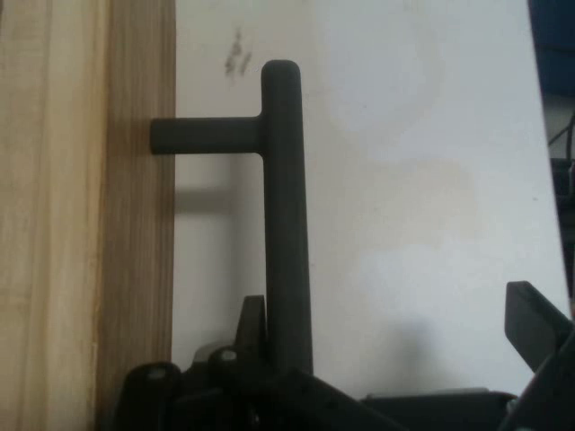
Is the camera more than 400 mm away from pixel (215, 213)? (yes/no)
No.
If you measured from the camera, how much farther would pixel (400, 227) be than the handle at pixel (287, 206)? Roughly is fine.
About 105 mm.
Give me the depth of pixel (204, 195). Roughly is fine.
About 264 mm.
